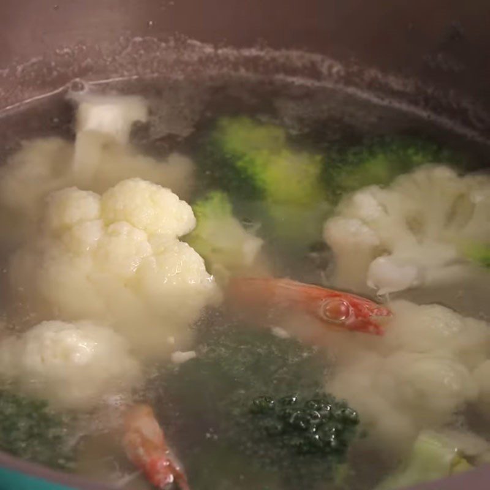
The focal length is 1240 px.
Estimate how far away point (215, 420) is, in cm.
32.9
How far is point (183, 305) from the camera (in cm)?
35.4
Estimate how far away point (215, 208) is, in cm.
38.5
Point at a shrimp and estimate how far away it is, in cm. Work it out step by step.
Position in the image: (311, 302)
Edges: (229, 283), (389, 315)
Size in pixels = √((389 − 229)² + (315 − 283)²) = 163 px
Physical size ≈ 4.7 cm
Distance = focal length × physical size ÷ size in pixels = 1240 × 4.7 ÷ 163 = 35.8 cm
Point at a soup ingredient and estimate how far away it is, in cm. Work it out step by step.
Position in the image: (117, 263)
Edges: (31, 241), (217, 296)
Size in pixels = √((217 − 31)² + (296 − 241)²) = 194 px
Physical size ≈ 5.6 cm
Distance = focal length × physical size ÷ size in pixels = 1240 × 5.6 ÷ 194 = 35.8 cm
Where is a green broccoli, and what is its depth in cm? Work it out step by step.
Position in the image: (379, 162)
Edges: (323, 176), (454, 152)
Size in pixels = √((454 − 323)² + (176 − 152)²) = 133 px
Physical size ≈ 4.5 cm
Distance = focal length × physical size ÷ size in pixels = 1240 × 4.5 ÷ 133 = 42.0 cm
